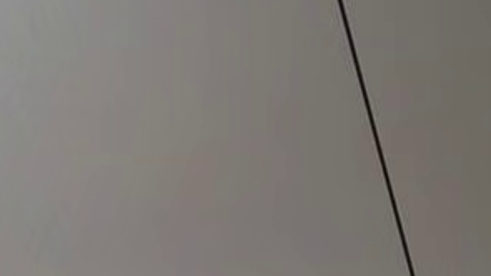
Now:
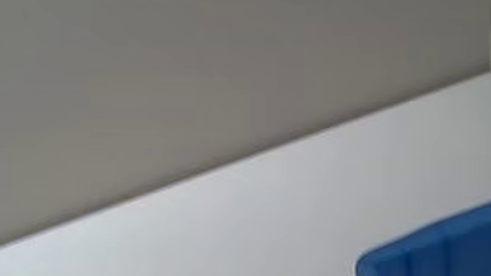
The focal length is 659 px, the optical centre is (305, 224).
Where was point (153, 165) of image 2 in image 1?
out of view
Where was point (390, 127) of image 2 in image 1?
out of view
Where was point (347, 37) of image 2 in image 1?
out of view
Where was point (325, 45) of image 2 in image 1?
out of view
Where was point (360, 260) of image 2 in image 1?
out of view
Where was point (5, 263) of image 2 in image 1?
out of view
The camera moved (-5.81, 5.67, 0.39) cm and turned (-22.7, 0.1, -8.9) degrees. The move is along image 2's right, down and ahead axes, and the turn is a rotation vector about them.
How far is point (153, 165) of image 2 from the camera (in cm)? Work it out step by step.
Same point in image 1: out of view, so can't triangulate
Depth by eye: about 52.9 cm
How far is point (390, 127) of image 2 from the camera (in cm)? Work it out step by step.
Same point in image 1: out of view, so can't triangulate
Depth by eye: about 55.3 cm
